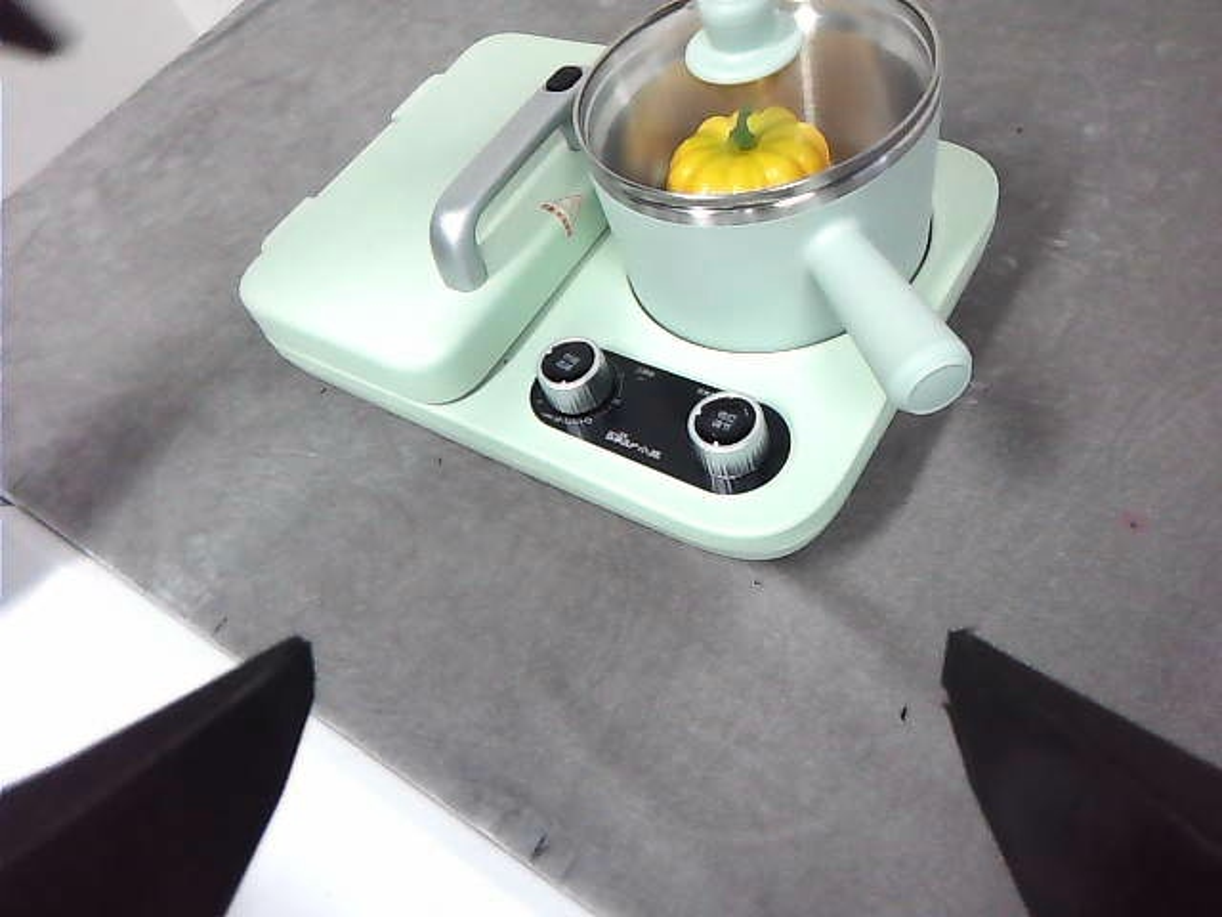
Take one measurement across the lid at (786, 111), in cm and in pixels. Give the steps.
True size ≈ 15.5 cm
Edges: (577, 111), (936, 111)
Size in the image = 936 − 577 = 359 px
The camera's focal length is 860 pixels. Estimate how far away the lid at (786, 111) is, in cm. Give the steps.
Depth = focal length × true size / size in the image = 860 × 15.5 / 359 = 37.1 cm
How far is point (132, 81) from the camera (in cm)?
86.5
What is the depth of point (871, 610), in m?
0.382
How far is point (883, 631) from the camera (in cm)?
37.6
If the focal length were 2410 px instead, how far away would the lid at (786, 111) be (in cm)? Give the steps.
Depth = focal length × true size / size in the image = 2410 × 15.5 / 359 = 104.1 cm
